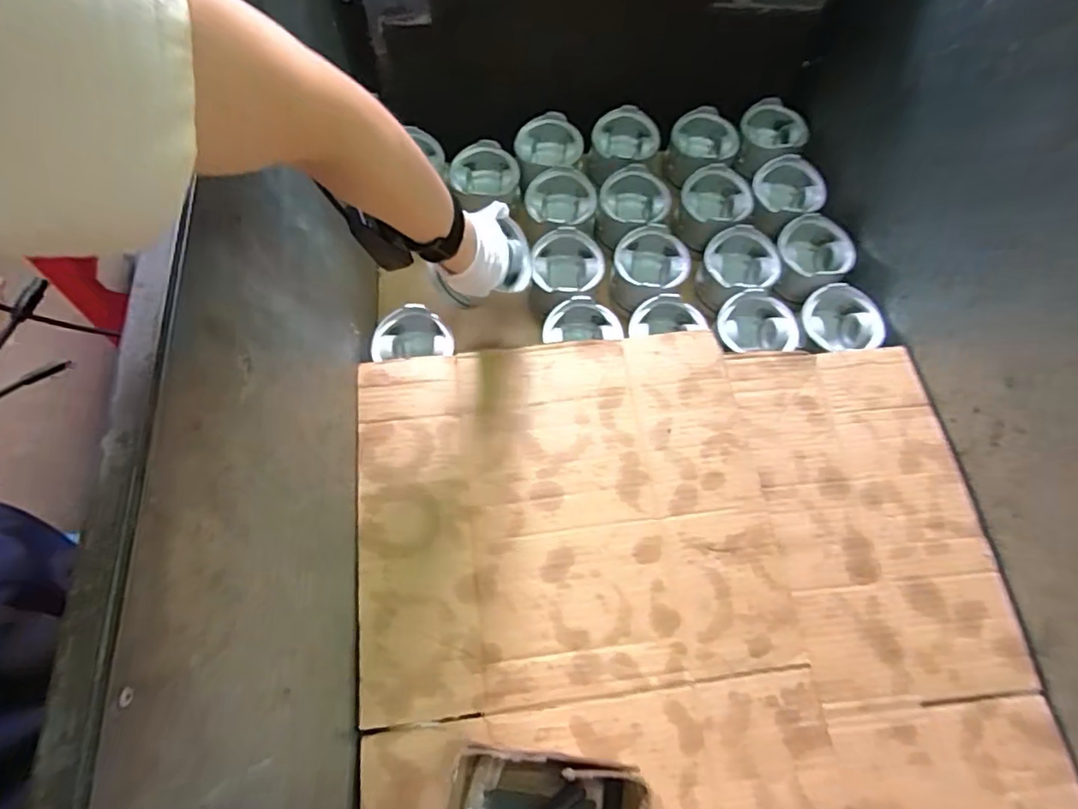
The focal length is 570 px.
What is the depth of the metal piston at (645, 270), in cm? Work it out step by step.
Edges: (632, 230), (631, 312)
Actual size: about 11.7 cm
Size in pixels = sqrt((632 - 631)^2 + (312 - 230)^2) = 82 px
Depth = focal length * actual size / size in pixels = 570 * 11.7 / 82 = 81.3 cm
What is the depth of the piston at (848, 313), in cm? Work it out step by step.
Edges: (799, 319), (883, 319)
Actual size: about 11.4 cm
Size in pixels = 883 - 799 = 84 px
Depth = focal length * actual size / size in pixels = 570 * 11.4 / 84 = 77.4 cm
